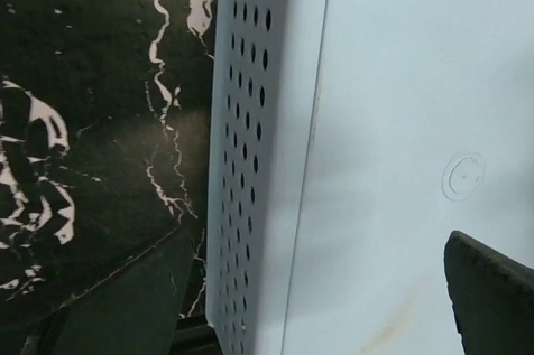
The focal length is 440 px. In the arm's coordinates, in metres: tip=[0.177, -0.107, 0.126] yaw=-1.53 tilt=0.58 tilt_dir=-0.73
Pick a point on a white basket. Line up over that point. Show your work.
White basket: pixel (424, 62)
Going straight down, the gripper lands at: (285, 194)
Error right in the image: about 0.059 m
Error up in the image: about 0.047 m
Image right, in the arm's axes = (cos(yaw), sin(yaw)) = (cos(-1.53), sin(-1.53)) = (0.041, -0.999)
Image up, in the arm's axes = (-sin(yaw), cos(yaw)) = (0.999, 0.041)
Move = error right * image right + error up * image up = 0.059 * (0.041, -0.999) + 0.047 * (0.999, 0.041) = (0.049, -0.057) m
Target = tip + move = (0.177, -0.107) + (0.049, -0.057) = (0.226, -0.164) m
Length of the move = sqrt(0.049^2 + (-0.057)^2) = 0.075 m
Lined up to begin with (within 0.02 m)? 0.075 >= 0.02, so no
